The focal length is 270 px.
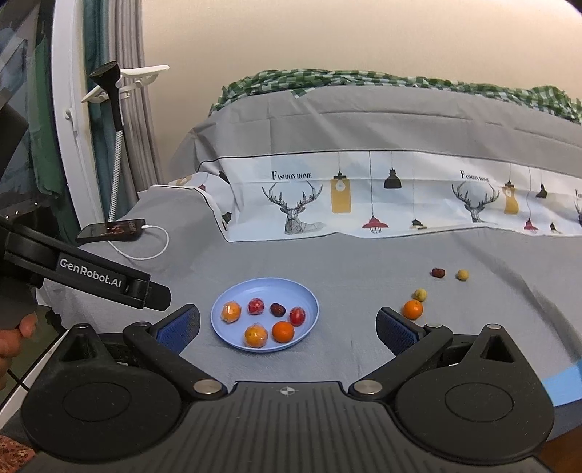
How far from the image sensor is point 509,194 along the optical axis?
687 millimetres

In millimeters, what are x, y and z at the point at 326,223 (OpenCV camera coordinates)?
(111, -60, 814)

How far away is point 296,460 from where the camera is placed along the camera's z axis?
0.036 metres

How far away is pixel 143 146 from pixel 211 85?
1.324 ft

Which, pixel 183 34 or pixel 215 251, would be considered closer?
pixel 215 251

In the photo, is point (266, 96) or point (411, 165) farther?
point (266, 96)

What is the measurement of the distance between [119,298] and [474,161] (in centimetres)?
94.6

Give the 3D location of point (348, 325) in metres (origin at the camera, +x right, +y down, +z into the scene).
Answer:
(0.105, 0.145, 0.462)

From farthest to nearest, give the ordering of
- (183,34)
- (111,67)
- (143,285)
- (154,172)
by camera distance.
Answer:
(154,172), (183,34), (111,67), (143,285)

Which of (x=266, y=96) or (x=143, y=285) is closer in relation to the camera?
(x=143, y=285)

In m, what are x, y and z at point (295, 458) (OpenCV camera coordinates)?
(0.001, 0.037, 0.037)

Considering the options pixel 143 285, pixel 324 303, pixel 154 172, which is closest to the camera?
pixel 143 285

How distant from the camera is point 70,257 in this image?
4.63 inches

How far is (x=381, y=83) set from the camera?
765 millimetres

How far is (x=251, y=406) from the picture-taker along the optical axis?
0.166 feet

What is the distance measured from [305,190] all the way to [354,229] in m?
0.203

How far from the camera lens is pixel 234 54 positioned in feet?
2.858

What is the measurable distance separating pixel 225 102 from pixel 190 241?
1.912ft

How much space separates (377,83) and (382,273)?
2.075 ft

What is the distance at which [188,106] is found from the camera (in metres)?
1.009

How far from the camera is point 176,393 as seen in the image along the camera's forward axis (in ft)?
0.171

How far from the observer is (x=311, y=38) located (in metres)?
0.800

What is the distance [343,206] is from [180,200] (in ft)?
1.583
